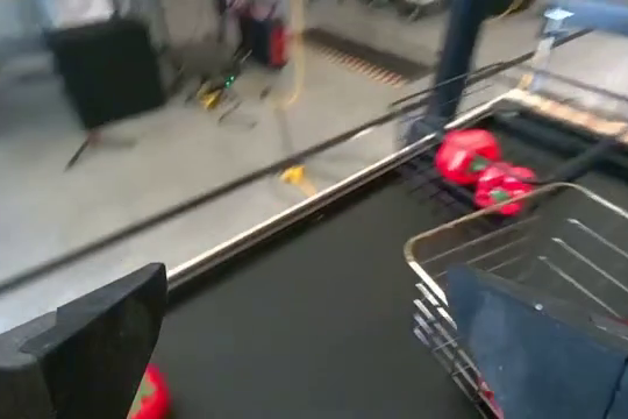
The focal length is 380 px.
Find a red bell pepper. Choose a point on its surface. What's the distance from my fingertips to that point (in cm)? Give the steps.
Where the fingertips would meet: at (309, 279), depth ≈ 11.0 cm
Red bell pepper: at (469, 151), depth ≈ 54.8 cm
Ahead = object depth − fingertip depth = 54.8 − 11.0 = 43.8 cm
Right of the fingertips ≈ 27.5 cm
Down from the fingertips ≈ -10.9 cm
Straight-line distance = √(ahead² + right² + down²) = √(43.8² + 27.5² + (-10.9)²) = 52.9 cm
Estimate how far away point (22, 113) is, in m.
2.65
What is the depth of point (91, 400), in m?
0.07
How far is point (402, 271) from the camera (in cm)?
47.1
